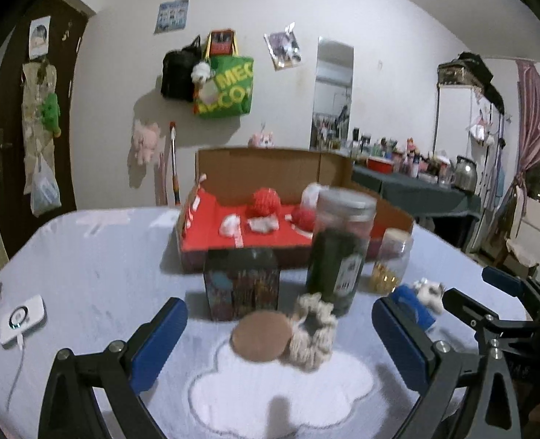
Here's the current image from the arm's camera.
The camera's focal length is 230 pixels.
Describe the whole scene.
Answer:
A light-coloured table holds a round tan item, a ring-shaped fluffy item, a tall dark container and a large box with red contents. Bags and small plush items hang on the white wall behind it, and a cluttered counter stands to the right. Dark gripper parts show along the bottom and right edges.
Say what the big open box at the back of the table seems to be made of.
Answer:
It seems to be made of cardboard.
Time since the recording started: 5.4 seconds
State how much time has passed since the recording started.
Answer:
5.4 seconds have passed since the recording started.
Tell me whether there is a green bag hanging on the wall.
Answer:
Yes, there is.
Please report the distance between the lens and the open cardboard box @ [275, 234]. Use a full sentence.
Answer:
The camera sees the open cardboard box @ [275, 234] at a depth of 15.2 inches.
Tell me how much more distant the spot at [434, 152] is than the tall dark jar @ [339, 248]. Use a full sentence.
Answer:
Measured from the camera, the spot at [434, 152] sits behind the tall dark jar @ [339, 248] by 56.2 inches.
